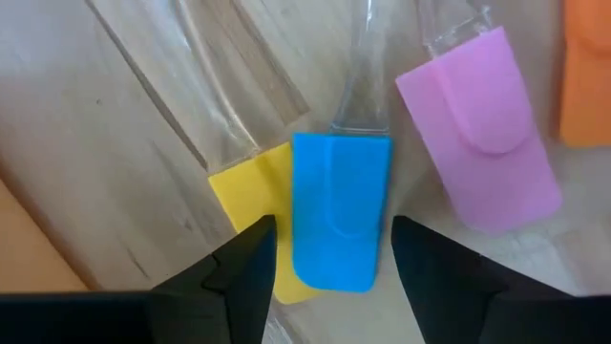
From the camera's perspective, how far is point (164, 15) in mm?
85

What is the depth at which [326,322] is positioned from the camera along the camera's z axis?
108 millimetres

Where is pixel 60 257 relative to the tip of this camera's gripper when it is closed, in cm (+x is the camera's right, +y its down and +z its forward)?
(-10.2, 1.2, 0.4)

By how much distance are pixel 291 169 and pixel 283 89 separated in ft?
0.08

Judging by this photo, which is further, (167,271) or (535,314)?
(167,271)

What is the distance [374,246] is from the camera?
3.61 inches

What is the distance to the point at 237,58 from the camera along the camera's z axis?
86mm

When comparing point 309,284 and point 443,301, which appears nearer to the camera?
point 443,301

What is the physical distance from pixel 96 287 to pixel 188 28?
0.10 metres

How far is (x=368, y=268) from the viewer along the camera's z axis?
0.309 feet

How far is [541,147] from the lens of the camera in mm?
80

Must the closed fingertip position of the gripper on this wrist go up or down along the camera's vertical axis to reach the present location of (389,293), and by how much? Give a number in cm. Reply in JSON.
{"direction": "down", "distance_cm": 2.0}

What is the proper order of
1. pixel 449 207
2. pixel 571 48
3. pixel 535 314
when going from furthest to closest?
1. pixel 449 207
2. pixel 571 48
3. pixel 535 314

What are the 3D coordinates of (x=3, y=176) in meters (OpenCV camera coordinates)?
(-0.105, 0.001, 0.105)

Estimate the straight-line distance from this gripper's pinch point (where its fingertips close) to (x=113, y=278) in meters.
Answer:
0.08

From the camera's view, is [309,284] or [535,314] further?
[309,284]

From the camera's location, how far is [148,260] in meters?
0.11

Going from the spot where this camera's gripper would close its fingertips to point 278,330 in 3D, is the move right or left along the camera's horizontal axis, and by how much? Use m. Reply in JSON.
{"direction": "left", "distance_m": 0.021}

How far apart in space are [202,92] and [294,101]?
0.089ft

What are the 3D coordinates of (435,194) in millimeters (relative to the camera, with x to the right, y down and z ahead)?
(38, 6, 91)

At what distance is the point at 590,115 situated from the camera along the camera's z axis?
75 millimetres

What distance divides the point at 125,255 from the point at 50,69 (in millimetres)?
64

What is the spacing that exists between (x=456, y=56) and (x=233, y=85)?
5.9cm

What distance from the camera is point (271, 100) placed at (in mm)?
88

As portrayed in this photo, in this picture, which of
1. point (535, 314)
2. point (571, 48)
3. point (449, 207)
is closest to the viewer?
point (535, 314)

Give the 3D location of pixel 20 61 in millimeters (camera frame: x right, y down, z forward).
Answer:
(-87, -34, 93)

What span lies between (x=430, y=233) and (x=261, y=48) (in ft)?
0.23
